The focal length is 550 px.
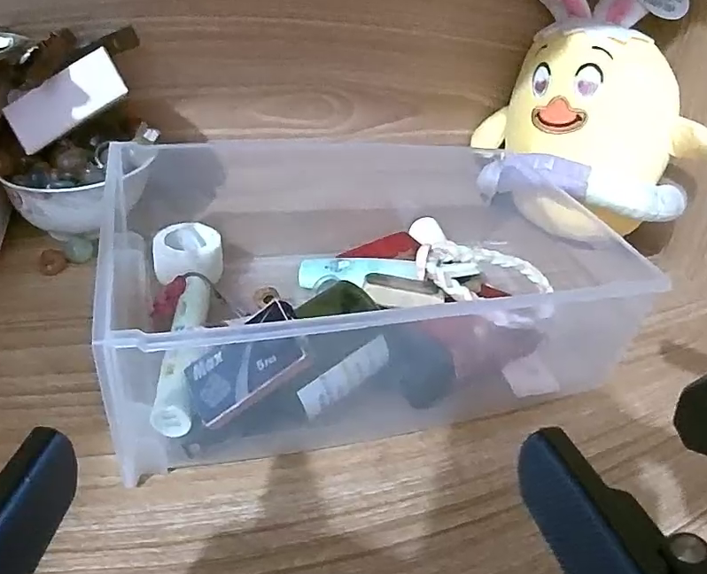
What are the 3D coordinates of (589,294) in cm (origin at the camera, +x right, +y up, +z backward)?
(10.1, -0.3, -21.8)

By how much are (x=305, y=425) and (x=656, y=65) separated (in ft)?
1.177

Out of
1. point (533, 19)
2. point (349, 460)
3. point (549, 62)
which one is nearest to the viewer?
point (349, 460)

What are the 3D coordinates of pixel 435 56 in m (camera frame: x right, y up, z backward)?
(0.071, 0.191, -0.421)

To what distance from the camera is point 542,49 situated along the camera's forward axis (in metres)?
0.385

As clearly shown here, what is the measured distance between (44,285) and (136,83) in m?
0.163

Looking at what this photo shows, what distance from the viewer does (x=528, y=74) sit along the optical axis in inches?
15.71

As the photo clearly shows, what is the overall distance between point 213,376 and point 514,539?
137 millimetres

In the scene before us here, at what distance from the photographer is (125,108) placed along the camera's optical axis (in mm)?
350

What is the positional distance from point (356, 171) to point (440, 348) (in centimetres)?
15.4

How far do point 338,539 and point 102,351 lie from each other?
0.111 meters

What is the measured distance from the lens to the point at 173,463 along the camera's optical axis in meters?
0.196

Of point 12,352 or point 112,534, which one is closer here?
point 112,534

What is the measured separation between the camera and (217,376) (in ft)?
0.558

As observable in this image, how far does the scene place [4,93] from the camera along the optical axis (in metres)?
0.266

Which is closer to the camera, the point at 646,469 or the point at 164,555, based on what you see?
the point at 164,555

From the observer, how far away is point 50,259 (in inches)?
11.37

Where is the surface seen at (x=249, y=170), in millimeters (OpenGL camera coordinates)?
(-58, 66, -298)

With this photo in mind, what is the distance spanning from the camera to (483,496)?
21.5cm

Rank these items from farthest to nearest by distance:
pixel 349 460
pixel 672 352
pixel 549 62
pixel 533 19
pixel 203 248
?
pixel 533 19 > pixel 549 62 > pixel 672 352 > pixel 203 248 > pixel 349 460

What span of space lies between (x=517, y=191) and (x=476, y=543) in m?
0.233

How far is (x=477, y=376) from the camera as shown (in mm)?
226

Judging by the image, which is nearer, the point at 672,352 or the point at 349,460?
the point at 349,460
